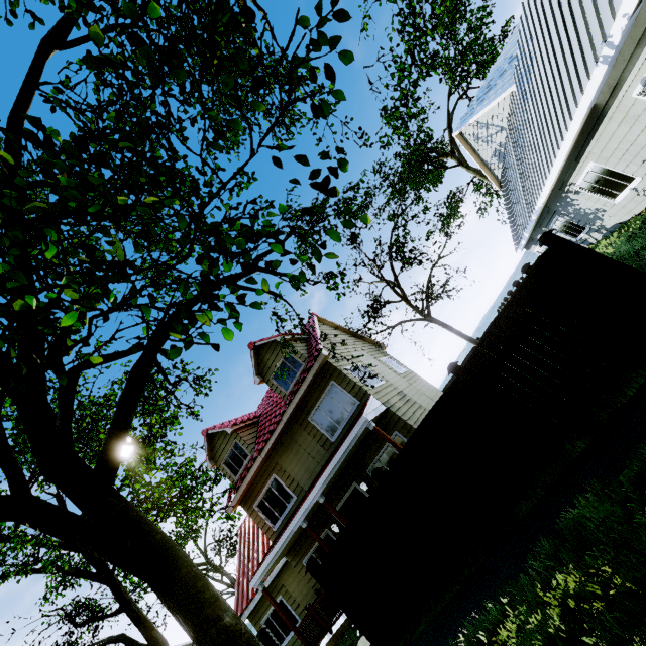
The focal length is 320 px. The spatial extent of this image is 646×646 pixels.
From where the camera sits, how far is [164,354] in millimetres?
3219

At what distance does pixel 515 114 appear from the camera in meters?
13.6

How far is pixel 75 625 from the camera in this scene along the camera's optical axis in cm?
1356

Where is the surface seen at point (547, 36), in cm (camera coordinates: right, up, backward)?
(573, 730, -823)

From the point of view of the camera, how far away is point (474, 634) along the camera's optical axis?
4410 mm

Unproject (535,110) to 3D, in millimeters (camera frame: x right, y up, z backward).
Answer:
(7051, 7051, -10719)

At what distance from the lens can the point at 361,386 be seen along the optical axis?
12.4 metres

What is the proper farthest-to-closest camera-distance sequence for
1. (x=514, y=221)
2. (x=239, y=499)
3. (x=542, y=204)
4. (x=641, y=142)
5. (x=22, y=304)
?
1. (x=514, y=221)
2. (x=239, y=499)
3. (x=542, y=204)
4. (x=641, y=142)
5. (x=22, y=304)

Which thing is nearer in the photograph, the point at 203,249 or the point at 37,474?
the point at 203,249

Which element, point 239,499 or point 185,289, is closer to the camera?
point 185,289

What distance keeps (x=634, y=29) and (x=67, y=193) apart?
30.5 feet

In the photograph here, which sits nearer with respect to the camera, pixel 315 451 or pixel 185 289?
pixel 185 289

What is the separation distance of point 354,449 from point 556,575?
26.8ft

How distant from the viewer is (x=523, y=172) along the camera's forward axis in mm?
14320

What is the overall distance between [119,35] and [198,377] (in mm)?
8446

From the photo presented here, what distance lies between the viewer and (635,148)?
834cm

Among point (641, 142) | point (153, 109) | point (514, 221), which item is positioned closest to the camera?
point (153, 109)

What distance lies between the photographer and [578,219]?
1345cm

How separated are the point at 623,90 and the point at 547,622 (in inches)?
388

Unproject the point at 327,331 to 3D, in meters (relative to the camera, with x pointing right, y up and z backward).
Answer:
(0.24, -0.45, -16.95)

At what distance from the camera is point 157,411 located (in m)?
9.34

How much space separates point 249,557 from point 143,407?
489 inches

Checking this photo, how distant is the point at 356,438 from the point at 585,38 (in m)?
10.8
